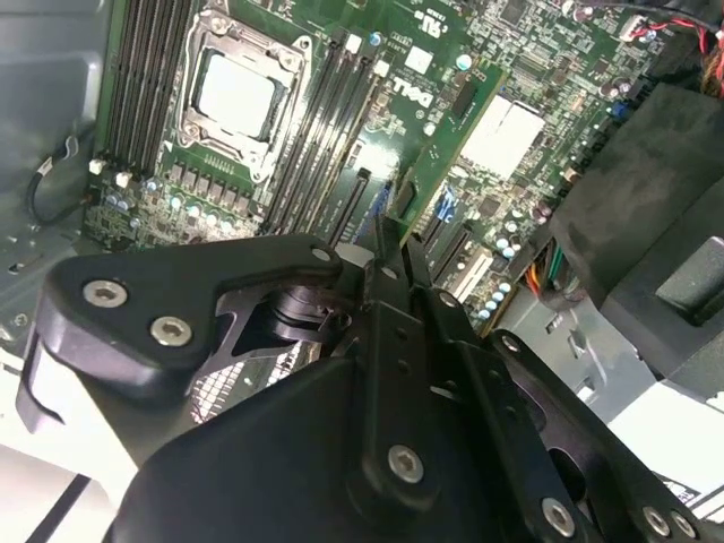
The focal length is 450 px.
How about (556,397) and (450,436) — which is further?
(556,397)

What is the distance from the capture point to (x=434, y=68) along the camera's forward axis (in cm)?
26.9

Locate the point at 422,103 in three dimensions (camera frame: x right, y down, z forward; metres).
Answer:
(0.039, -0.104, 0.280)

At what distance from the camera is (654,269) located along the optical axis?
7.24 inches

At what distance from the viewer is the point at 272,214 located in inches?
12.92

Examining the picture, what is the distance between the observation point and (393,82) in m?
0.276

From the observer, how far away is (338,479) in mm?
65

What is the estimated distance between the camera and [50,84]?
261 millimetres

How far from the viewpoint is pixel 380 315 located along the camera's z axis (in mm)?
96

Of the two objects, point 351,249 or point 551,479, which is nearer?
point 551,479

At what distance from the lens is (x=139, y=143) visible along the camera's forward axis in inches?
12.31

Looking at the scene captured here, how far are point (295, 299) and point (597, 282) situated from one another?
164mm

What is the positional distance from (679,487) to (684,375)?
0.246 feet

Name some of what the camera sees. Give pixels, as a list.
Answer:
- ram (453,146)

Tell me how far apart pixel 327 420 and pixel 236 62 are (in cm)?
26.4

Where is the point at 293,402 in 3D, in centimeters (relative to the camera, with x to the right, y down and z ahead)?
(-1.1, 2.2, 7.3)

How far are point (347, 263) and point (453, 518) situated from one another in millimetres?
77

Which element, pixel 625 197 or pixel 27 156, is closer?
pixel 625 197
